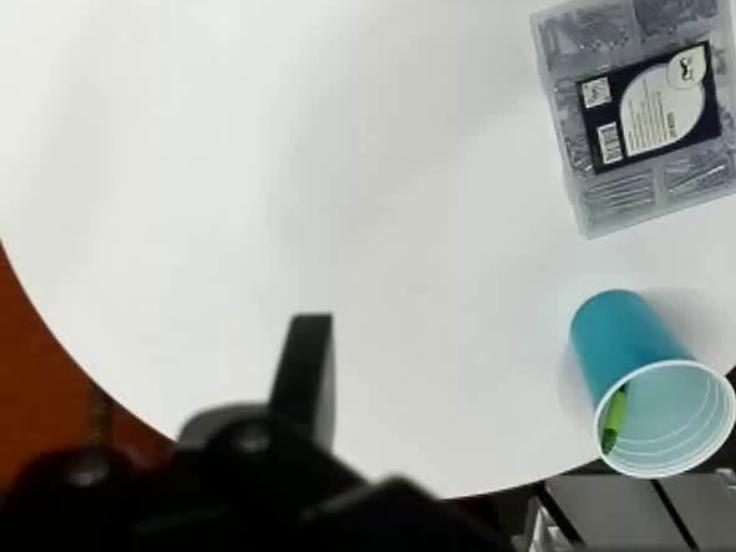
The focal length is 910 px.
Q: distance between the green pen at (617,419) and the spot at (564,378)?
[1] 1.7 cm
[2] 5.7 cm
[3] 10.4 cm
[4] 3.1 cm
3
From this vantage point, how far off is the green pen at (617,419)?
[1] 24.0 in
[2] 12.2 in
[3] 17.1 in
1
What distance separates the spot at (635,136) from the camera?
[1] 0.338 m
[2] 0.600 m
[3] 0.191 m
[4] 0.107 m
2
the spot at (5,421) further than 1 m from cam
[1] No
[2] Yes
2
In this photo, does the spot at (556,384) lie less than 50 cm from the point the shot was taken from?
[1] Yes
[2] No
2
